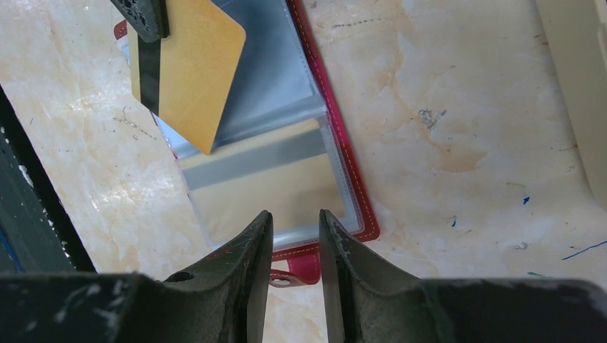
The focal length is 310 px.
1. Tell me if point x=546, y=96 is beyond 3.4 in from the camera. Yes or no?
yes
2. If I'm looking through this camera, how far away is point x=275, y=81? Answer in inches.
approx. 5.9 in
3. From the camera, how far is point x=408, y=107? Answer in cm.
approx. 14.8 cm
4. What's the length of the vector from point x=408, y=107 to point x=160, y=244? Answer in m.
approx. 0.190 m
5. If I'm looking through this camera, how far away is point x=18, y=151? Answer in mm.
approx. 228 mm
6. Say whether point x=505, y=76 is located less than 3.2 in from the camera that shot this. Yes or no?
no
